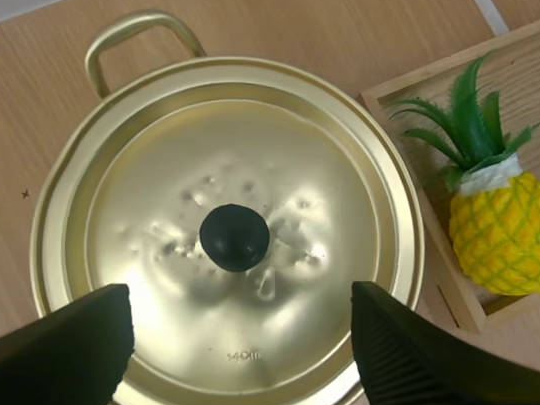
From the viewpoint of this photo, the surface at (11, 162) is 0.248 meters away.
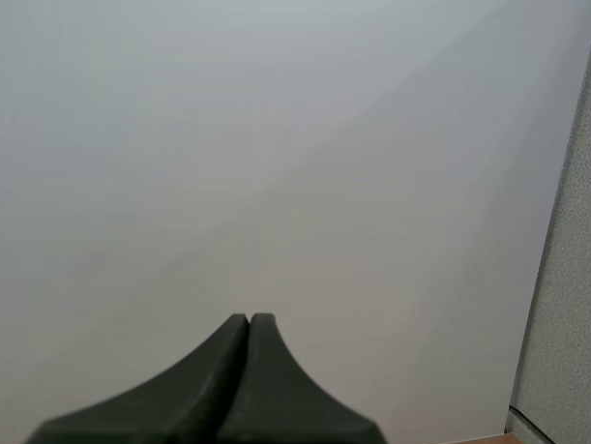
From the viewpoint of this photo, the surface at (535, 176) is 0.433 meters away.
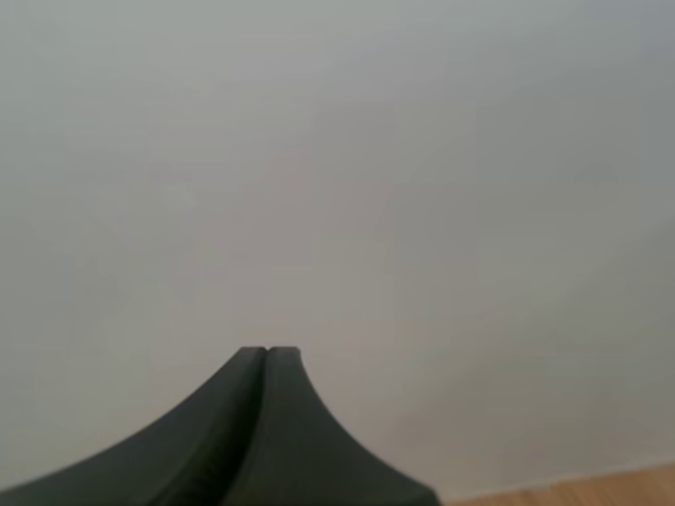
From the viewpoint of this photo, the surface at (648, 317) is 0.455 meters away.
